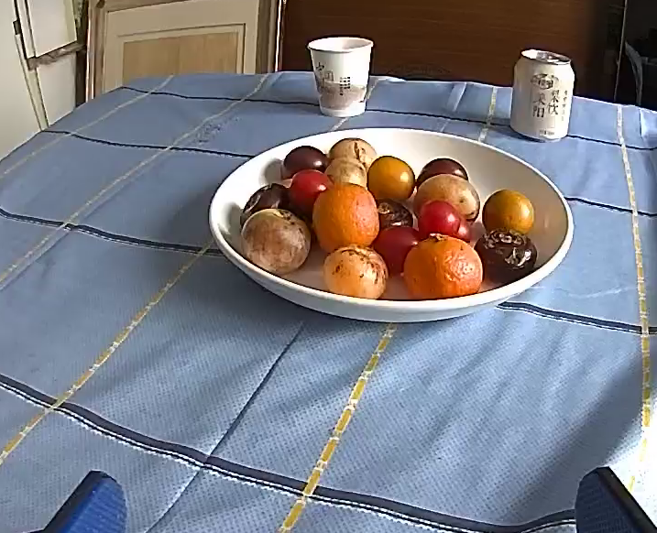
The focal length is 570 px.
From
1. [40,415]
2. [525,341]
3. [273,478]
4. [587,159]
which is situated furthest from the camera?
[587,159]

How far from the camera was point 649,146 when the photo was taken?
1.846 feet

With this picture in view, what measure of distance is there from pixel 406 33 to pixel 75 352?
1264mm

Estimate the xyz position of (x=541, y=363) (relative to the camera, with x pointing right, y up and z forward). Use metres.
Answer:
(0.123, -0.055, 0.308)

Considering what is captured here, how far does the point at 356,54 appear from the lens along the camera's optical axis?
1.969 feet

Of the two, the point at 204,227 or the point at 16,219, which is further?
the point at 16,219

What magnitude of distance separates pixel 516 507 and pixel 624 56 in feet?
4.025

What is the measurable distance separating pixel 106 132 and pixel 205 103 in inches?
5.38

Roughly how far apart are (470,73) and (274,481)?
1.302 meters

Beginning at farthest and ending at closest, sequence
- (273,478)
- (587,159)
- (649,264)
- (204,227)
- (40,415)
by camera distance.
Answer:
(587,159)
(204,227)
(649,264)
(40,415)
(273,478)

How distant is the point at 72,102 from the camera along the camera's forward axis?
1.662 m

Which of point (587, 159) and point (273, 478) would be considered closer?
point (273, 478)

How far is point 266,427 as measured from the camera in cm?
27.9

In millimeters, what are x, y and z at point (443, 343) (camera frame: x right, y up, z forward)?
(67, -45, 324)

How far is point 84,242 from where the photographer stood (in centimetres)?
44.5

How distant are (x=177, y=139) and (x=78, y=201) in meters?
0.151

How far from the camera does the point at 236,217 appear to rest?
0.415 m

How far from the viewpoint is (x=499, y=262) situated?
345 mm

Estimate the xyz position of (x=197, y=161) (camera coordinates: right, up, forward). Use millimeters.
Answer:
(-133, 108, 559)

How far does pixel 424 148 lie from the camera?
0.492 m

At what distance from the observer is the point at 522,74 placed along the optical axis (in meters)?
0.548

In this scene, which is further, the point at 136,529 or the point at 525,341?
the point at 525,341

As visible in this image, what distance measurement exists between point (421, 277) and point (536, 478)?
0.132 metres
